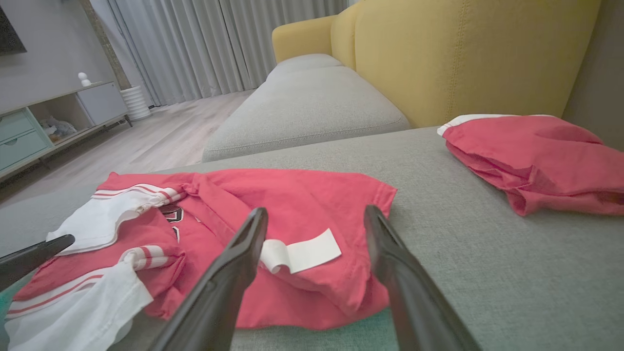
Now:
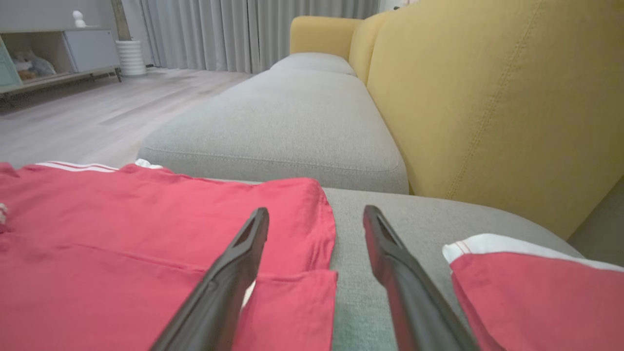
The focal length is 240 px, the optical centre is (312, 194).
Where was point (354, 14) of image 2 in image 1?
[326, 13]
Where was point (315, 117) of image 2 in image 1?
[326, 100]
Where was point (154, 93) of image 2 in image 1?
[166, 128]
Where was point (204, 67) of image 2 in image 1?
[200, 96]
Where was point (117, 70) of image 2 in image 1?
[126, 117]
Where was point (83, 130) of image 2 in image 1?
[120, 171]
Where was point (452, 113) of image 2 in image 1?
[432, 67]
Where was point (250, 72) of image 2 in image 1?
[243, 89]
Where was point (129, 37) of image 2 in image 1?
[129, 85]
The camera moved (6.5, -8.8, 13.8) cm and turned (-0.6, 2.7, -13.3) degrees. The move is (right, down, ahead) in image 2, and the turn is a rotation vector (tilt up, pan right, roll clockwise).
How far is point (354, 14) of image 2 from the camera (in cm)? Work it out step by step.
In image 1: (326, 13)
Lens distortion: small
Corrected for the turn = (326, 13) rotated by (0.6, -2.7, 13.3) degrees = (356, 17)
Shift in y = 17 − 14 = 3 px, too small to triangulate
Depth ≈ 279.7 cm
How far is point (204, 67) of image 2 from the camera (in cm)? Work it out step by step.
In image 1: (200, 96)
Lens distortion: small
Corrected for the turn = (200, 96) rotated by (0.6, -2.7, 13.3) degrees = (212, 66)
Shift in x = 212 − 204 = 8 px, too small to triangulate
Depth ≈ 321.2 cm
